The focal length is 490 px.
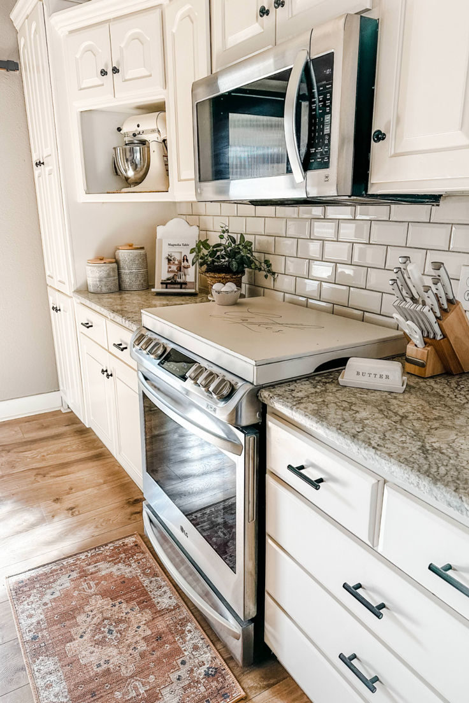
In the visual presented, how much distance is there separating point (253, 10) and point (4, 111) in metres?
1.98

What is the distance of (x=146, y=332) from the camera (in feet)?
6.03

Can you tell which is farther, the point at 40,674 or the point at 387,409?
the point at 40,674

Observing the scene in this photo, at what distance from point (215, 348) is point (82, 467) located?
1.59 meters

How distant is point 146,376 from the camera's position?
1828 millimetres

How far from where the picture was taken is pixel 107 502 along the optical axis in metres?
2.33

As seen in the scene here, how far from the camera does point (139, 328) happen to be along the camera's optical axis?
1.88 m

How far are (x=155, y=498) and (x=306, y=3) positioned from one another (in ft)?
5.70

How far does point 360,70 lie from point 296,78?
16cm

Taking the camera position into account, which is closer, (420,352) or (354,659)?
(354,659)

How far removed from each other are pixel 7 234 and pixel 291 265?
6.47 ft

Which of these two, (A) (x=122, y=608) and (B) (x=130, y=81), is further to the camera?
(B) (x=130, y=81)

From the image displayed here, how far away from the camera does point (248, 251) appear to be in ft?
6.81

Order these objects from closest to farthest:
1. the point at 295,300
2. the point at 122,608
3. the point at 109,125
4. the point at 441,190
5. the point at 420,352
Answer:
the point at 441,190, the point at 420,352, the point at 122,608, the point at 295,300, the point at 109,125

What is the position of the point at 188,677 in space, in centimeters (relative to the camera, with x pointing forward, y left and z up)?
(146, 14, -97)

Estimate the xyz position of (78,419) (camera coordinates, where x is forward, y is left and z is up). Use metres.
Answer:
(3.28, 1.04, -0.45)

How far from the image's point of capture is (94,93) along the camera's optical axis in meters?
2.35

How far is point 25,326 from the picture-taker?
3242mm

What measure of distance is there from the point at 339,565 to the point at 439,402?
0.44 meters

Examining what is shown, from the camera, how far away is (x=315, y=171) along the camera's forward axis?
1256mm

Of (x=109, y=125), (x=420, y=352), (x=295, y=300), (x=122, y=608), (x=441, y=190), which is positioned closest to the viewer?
(x=441, y=190)

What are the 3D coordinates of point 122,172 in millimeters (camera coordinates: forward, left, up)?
(2527, 580, 924)

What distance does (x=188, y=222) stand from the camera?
2801mm
